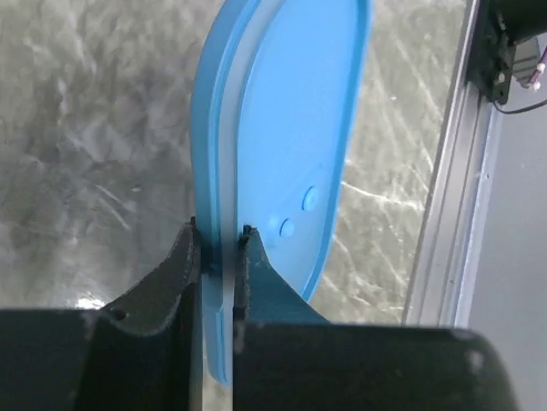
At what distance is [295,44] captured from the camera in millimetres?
134

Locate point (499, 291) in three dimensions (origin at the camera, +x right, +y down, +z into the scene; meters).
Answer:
(0.240, 0.091, 0.479)

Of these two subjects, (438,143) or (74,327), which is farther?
(438,143)

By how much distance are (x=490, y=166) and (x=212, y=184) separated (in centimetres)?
43.4

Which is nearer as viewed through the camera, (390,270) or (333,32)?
(333,32)

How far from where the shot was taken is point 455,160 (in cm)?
43.7

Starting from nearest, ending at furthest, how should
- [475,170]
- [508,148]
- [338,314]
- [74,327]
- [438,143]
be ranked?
[74,327]
[338,314]
[438,143]
[475,170]
[508,148]

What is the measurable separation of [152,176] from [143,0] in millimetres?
103

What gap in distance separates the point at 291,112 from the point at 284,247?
2.35 inches

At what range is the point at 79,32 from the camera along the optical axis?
0.221 metres

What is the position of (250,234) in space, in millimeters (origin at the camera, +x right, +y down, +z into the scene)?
(-7, 9, 134)

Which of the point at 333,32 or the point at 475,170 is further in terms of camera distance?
the point at 475,170

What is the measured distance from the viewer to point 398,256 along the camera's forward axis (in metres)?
0.379

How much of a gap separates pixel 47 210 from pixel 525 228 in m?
0.512

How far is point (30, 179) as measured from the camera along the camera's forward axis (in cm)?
20.6

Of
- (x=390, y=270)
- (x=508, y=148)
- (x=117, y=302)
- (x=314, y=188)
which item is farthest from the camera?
(x=508, y=148)

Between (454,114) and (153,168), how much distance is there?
0.323 metres

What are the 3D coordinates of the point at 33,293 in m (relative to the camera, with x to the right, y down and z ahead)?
(-0.118, 0.043, 0.207)

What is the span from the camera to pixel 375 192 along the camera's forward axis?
364mm

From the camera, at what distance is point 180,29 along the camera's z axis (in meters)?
0.258

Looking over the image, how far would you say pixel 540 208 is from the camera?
54.9cm

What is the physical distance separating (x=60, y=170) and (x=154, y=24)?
0.103 metres

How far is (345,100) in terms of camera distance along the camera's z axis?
0.188 m
